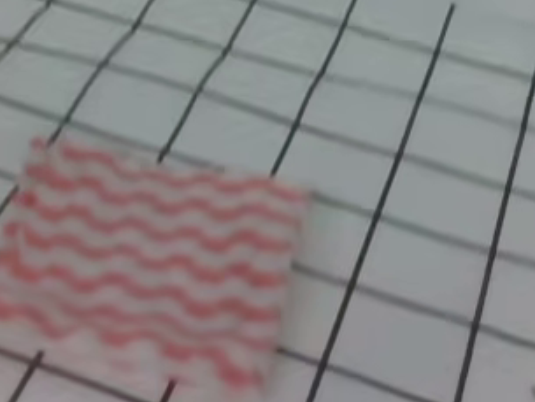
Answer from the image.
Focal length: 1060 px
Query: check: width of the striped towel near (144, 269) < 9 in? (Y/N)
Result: Y
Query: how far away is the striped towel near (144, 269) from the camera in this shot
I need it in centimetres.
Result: 39.4 cm
